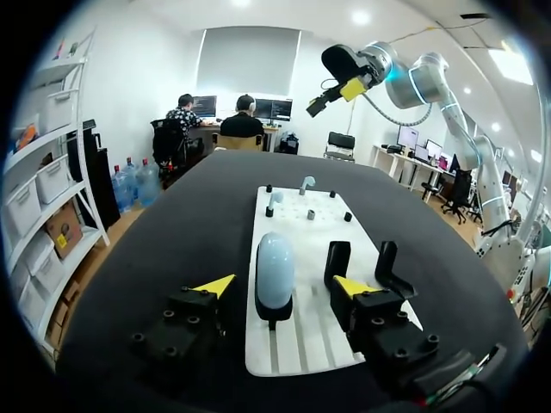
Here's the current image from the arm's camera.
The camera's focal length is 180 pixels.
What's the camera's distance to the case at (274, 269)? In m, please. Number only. 0.105
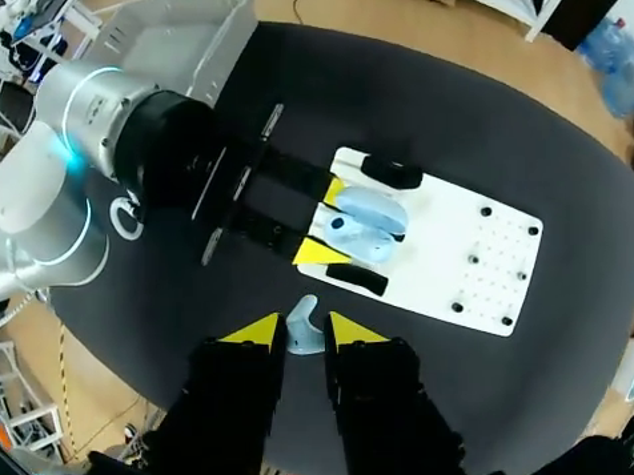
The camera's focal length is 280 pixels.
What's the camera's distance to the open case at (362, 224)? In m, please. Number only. 0.173
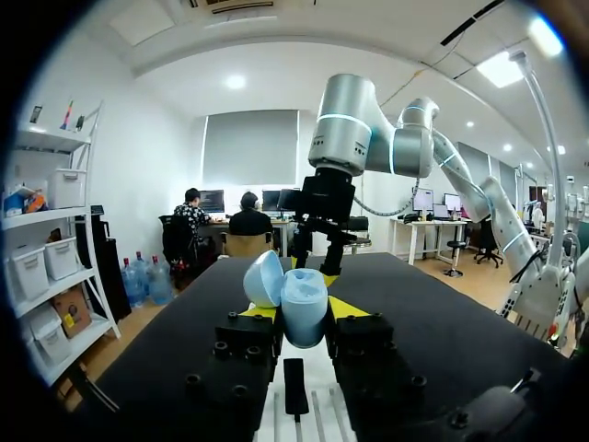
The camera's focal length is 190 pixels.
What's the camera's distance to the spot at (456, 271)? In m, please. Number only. 2.022
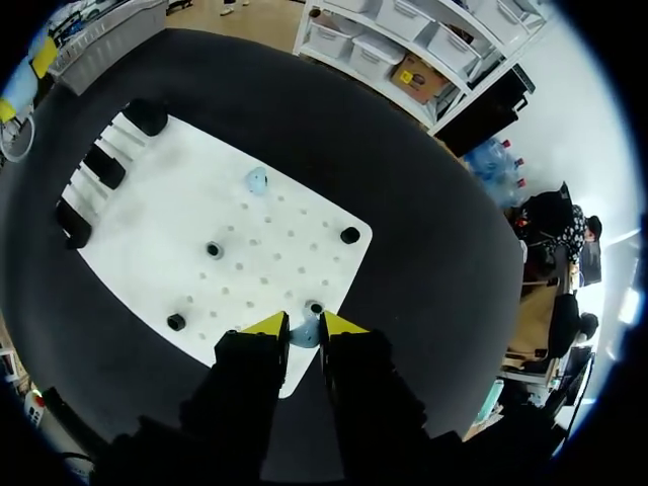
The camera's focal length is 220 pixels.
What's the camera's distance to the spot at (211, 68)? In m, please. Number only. 0.182
